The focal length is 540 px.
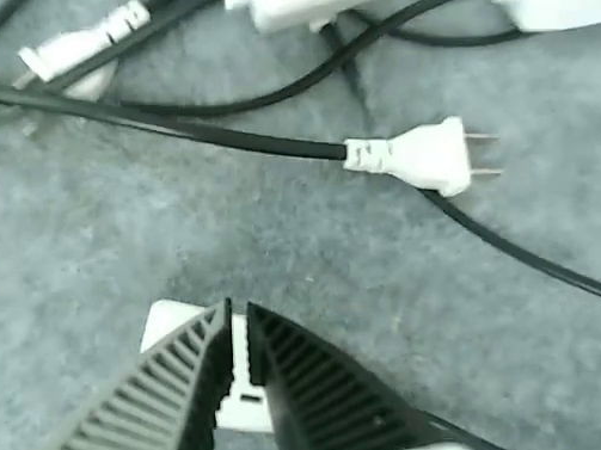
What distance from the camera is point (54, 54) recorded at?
0.522ft

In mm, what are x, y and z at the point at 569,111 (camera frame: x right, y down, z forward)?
(96, -41, 196)

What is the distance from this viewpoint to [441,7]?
0.19 m

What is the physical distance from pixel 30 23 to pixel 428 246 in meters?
0.15

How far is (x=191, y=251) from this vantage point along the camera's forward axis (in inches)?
6.70

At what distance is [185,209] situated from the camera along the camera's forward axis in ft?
0.56

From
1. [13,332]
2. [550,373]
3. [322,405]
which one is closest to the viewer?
[322,405]

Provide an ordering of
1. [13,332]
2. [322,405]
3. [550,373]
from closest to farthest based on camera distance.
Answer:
1. [322,405]
2. [13,332]
3. [550,373]

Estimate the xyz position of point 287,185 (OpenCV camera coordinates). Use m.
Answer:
(-0.004, -0.013, 0.177)

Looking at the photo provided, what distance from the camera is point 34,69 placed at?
158 millimetres

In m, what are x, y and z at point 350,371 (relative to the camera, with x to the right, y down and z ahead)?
(0.009, 0.028, 0.102)

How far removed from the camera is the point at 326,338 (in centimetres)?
17.3

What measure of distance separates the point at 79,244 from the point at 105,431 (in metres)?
0.09

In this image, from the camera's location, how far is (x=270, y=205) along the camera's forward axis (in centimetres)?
17.6

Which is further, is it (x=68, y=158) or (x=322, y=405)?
(x=68, y=158)

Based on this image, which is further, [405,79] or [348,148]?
[405,79]

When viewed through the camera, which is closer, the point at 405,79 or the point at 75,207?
the point at 75,207

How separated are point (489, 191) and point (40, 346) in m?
0.15

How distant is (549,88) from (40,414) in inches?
7.84

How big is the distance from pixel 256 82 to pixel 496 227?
9.5cm

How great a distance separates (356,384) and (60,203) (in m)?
0.11

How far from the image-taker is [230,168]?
0.17 metres

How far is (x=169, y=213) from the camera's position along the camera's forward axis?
17.1 cm
